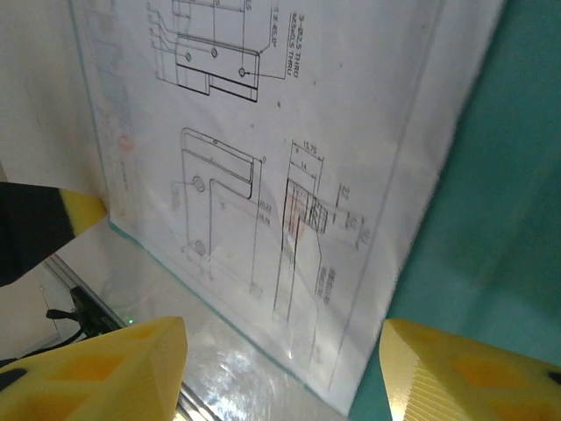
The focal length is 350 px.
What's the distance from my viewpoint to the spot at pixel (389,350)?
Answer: 3.4 inches.
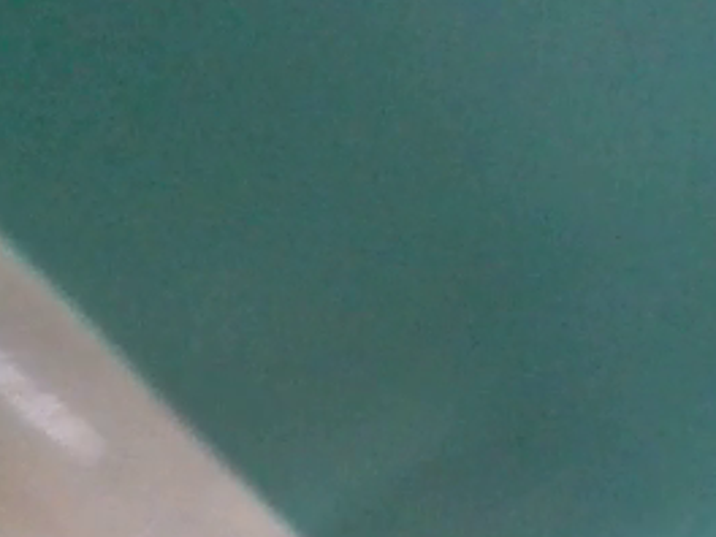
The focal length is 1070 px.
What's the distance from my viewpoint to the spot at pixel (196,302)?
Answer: 3.9 inches.
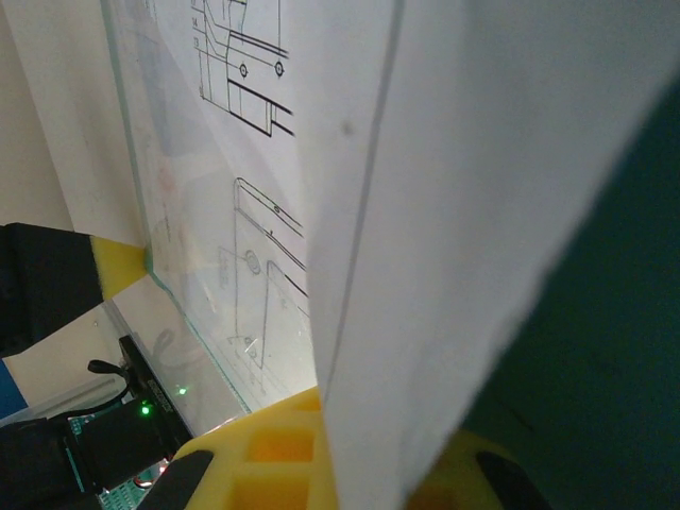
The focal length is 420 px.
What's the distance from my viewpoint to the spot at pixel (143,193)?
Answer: 8.5 inches.
